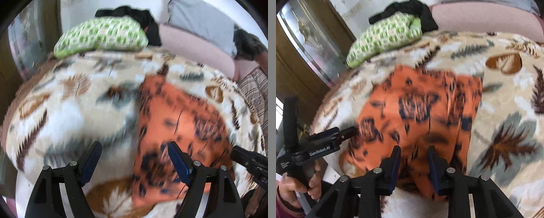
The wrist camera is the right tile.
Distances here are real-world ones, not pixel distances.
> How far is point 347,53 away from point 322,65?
Approx. 31.5 centimeters
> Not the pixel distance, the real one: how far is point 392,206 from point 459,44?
Approx. 53.7 centimeters
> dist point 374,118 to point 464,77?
Approx. 19.4 centimeters
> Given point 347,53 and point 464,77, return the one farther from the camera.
Point 347,53
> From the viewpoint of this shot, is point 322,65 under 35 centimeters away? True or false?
False
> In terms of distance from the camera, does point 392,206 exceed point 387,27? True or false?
False
